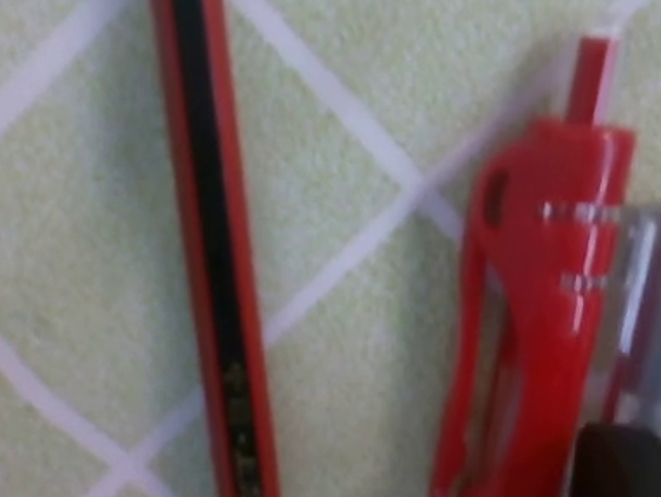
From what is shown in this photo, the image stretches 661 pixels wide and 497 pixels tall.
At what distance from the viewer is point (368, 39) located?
116 mm

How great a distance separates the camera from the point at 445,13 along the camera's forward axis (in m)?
0.116

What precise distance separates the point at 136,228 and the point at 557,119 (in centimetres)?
4.9

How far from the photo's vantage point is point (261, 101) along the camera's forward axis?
4.57 inches

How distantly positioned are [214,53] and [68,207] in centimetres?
2.4

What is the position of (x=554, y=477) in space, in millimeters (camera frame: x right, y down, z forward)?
(25, 26, 120)

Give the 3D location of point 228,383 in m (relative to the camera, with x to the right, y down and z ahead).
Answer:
(-0.011, 0.015, 0.117)

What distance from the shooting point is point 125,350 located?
12.1 centimetres

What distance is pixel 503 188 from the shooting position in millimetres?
118

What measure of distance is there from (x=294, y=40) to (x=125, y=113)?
20 mm

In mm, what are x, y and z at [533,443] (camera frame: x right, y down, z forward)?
(23, 22, 119)

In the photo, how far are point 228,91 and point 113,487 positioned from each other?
50 millimetres

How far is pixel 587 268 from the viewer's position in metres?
0.115

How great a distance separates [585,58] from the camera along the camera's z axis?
0.115m

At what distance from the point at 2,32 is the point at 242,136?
0.091ft

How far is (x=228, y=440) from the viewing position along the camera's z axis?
118 mm

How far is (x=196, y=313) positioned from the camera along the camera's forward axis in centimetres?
11.6

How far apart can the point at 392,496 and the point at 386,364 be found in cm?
1.7
